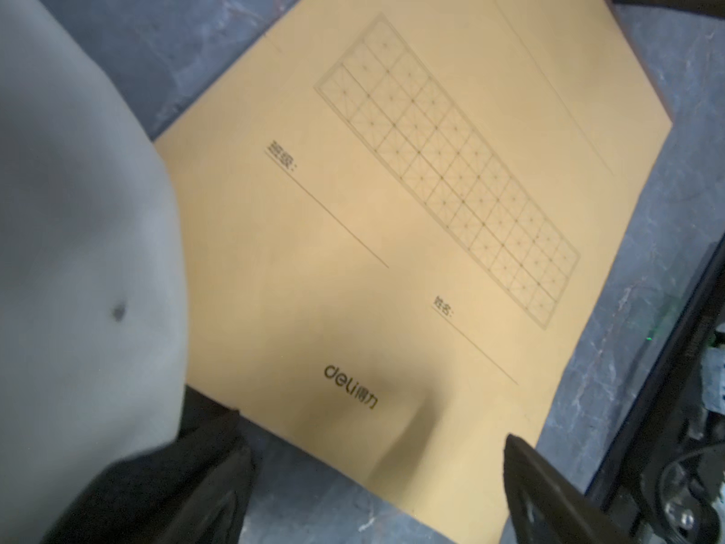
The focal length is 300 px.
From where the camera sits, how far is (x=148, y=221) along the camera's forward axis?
0.285 ft

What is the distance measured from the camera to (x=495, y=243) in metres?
0.132

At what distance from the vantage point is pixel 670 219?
0.601 ft

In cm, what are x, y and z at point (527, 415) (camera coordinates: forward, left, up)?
(13.9, -7.8, -6.3)

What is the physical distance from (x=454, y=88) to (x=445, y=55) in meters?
0.013

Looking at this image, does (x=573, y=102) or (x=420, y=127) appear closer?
(x=420, y=127)

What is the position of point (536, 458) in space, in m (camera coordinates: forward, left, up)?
(0.078, -0.047, -0.047)

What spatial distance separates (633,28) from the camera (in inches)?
6.82

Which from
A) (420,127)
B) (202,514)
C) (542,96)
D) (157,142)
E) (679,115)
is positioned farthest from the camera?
(679,115)

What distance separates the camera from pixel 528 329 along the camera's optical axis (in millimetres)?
139

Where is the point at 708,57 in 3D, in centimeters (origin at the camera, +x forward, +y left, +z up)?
(20.3, -24.5, 14.2)

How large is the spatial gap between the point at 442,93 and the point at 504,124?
0.034m

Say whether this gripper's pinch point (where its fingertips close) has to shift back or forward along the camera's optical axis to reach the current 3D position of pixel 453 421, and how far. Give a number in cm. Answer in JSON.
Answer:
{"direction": "forward", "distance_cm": 3.0}

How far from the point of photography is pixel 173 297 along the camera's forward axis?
0.295 feet

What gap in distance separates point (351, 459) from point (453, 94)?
14.2cm

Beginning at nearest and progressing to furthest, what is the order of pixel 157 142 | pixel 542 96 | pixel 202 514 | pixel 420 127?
pixel 202 514, pixel 157 142, pixel 420 127, pixel 542 96

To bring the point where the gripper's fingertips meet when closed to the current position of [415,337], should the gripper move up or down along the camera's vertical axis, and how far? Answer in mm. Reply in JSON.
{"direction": "up", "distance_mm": 27}

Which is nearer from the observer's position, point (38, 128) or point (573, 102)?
point (38, 128)

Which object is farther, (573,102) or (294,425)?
(573,102)

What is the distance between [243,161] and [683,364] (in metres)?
0.259

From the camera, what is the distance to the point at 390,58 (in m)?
0.117

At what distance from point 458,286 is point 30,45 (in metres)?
0.144

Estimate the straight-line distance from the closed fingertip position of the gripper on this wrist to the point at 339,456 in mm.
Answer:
22

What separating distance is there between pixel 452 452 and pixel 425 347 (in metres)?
0.044

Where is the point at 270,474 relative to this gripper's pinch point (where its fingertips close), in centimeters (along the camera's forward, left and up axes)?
(0.7, 3.5, -1.1)

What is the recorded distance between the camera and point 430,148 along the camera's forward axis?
0.121m

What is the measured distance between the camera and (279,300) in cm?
10.2
